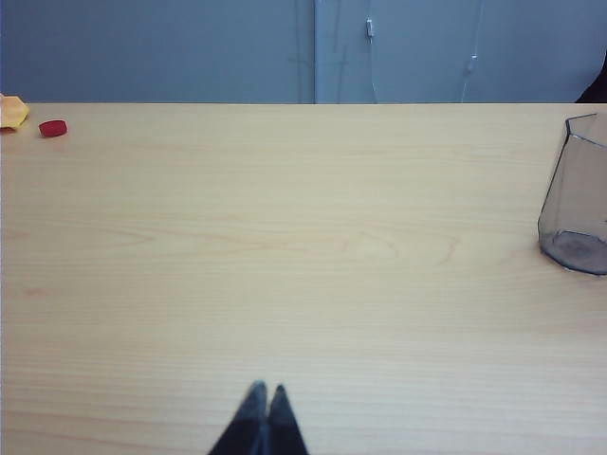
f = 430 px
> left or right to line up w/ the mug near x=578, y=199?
right
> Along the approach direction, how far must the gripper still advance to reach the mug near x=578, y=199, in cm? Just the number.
21.5
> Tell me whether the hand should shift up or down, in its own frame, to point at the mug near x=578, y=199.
down
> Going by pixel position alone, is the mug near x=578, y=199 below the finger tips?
no
